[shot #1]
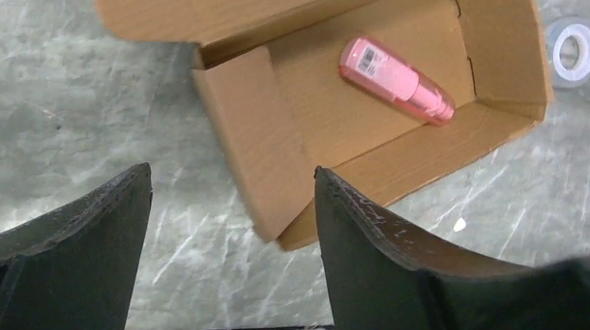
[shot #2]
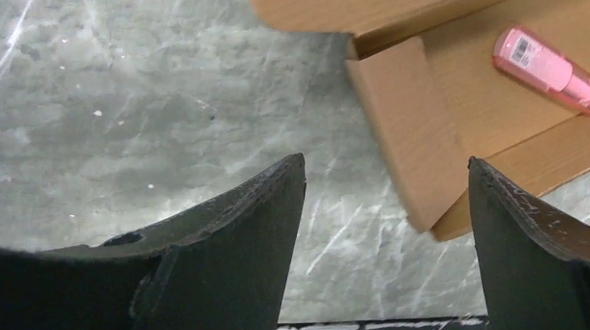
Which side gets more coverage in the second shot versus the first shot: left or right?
left

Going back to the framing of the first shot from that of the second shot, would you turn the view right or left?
right

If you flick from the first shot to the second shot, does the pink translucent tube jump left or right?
right

